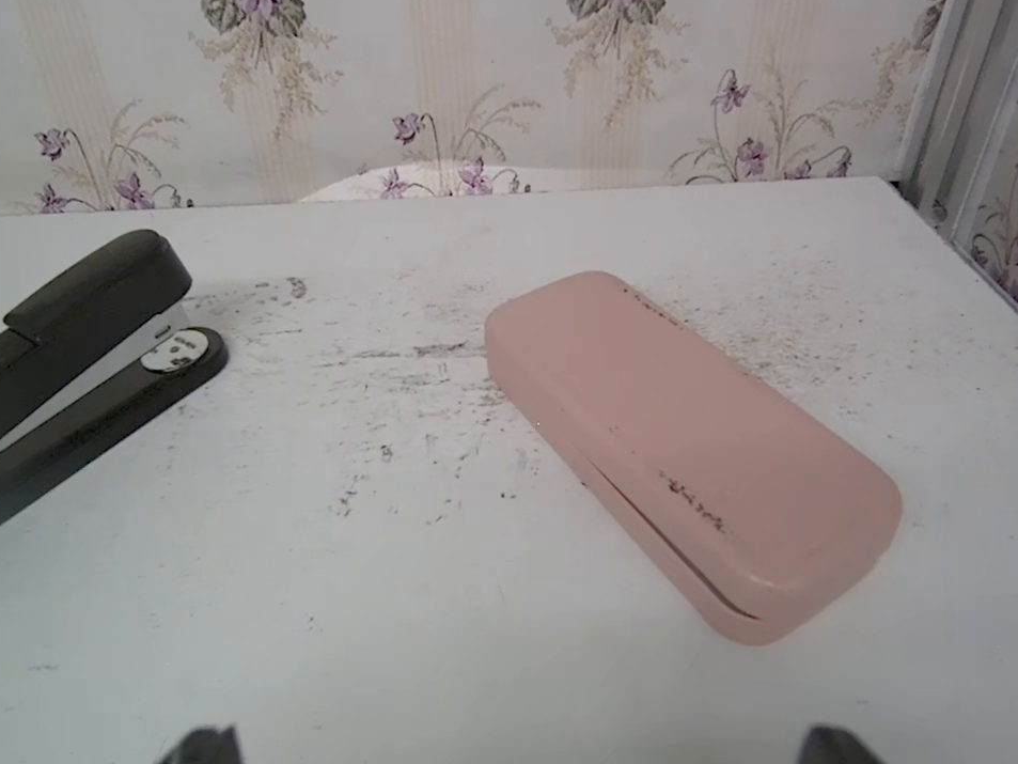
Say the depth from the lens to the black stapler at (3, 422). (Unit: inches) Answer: Approx. 10.1 inches.
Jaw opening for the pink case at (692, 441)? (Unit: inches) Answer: Approx. 2.8 inches.
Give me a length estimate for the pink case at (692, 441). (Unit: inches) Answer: Approx. 6.2 inches.
